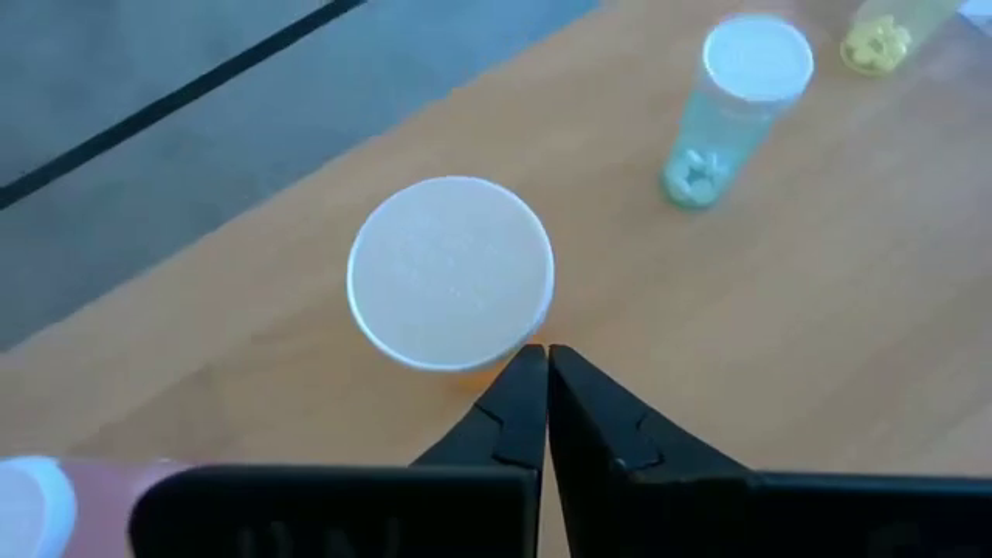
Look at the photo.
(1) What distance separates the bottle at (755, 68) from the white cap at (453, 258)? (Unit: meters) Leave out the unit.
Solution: 0.090
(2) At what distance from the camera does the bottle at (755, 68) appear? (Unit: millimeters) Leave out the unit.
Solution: 126
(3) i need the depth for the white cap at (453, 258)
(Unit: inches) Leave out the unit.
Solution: 4.4
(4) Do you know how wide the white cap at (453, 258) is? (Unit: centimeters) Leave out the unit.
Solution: 4.6
